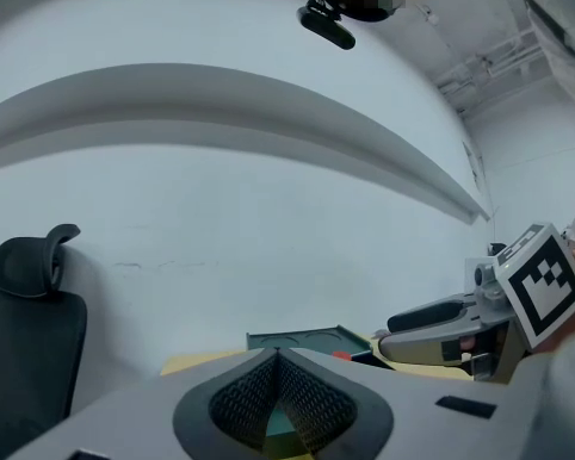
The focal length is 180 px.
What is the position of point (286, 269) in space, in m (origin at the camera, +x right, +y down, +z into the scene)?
(-0.001, 0.119, 0.528)

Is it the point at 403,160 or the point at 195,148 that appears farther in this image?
the point at 403,160

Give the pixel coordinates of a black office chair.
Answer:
[20,333]

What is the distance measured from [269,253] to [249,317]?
7.61 inches

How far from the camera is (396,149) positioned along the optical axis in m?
0.768

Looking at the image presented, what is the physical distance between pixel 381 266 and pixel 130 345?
910mm

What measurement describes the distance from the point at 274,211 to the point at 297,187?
123mm

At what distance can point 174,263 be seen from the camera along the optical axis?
40.7 centimetres

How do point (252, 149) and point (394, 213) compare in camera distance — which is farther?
point (394, 213)

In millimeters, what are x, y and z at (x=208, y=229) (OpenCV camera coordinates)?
(-213, -5, 460)

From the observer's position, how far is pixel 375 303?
2.156 ft

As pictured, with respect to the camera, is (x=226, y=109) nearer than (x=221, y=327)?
No

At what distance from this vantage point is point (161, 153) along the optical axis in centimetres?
44.5

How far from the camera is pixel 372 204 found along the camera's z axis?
753 millimetres

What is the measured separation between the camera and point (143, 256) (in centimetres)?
37.8

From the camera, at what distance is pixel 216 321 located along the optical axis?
0.417 m

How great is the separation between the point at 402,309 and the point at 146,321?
1.013 metres

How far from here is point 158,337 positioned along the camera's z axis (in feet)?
1.135
